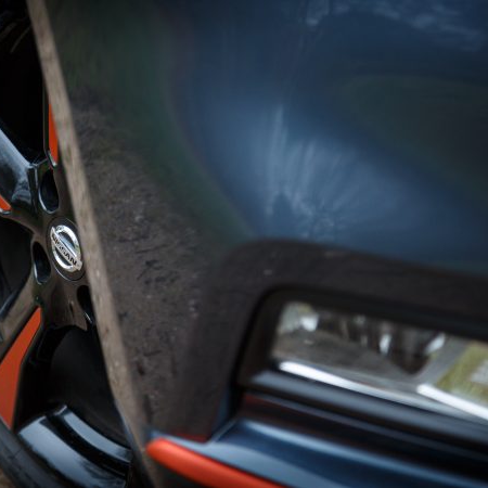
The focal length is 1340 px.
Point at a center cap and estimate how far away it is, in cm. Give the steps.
Pixel: (65, 248)
Endpoints: (56, 226), (74, 272)
Size in pixels = sqrt((74 - 56)^2 + (272 - 226)^2) = 49 px
Actual size: about 4.1 cm
Distance = focal length * actual size / size in pixels = 1340 * 4.1 / 49 = 112.1 cm
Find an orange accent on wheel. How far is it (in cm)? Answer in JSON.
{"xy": [11, 372], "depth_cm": 124.8}
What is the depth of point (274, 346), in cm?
94.2
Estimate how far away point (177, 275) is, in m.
0.959
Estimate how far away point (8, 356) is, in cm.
125.3
